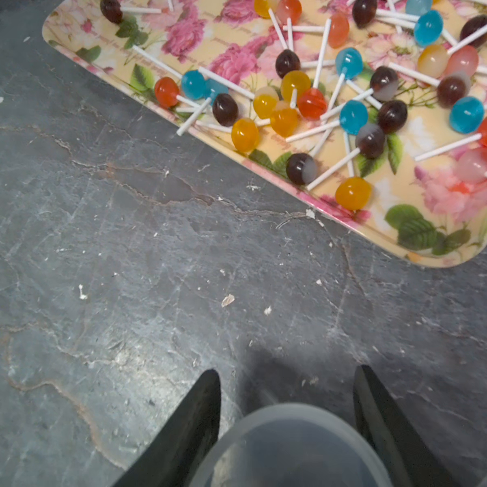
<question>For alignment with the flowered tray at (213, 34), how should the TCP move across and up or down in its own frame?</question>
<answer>49 millimetres to the left and 119 millimetres up.</answer>
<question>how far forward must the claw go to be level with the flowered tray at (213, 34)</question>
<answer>155 millimetres.</answer>
